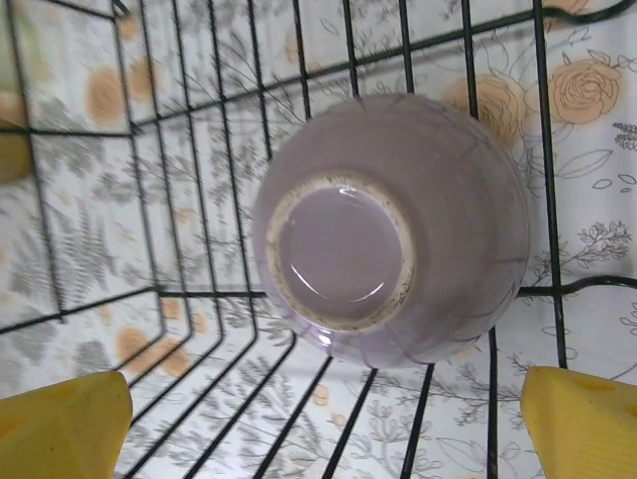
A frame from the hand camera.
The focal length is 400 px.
Hey, which is nearer the camera, point [74, 274] or point [622, 211]?
Answer:
Point [622, 211]
Hey, which is nearer the camera, point [325, 338] or point [31, 439]?
Answer:
Point [31, 439]
Hey, which is nearer the camera, point [95, 15] or point [104, 290]?
Answer:
Point [95, 15]
Work out how far point [104, 290] is from point [428, 184]. Use cm. Roughly is fine.
Answer:
29 centimeters
